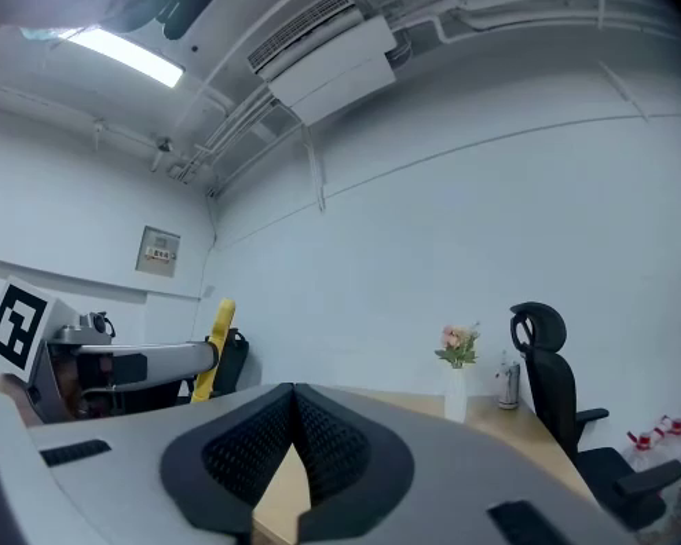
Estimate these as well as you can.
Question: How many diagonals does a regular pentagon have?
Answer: A regular pentagon has five diagonals.

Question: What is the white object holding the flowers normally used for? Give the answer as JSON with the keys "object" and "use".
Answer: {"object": "vase", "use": "holding and displaying flowers"}

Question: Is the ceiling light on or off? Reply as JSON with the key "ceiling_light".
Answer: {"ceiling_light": "on"}

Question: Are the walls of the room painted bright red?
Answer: No, the walls are not bright red; they look white.

Question: How far does the camera sit from the spot at pixel (x=432, y=286)? A rough figure will do.
Answer: 4 feet

Question: is the spot at pixel (x=337, y=351) more distant from the lens than the spot @ (x=223, y=317)
Answer: yes

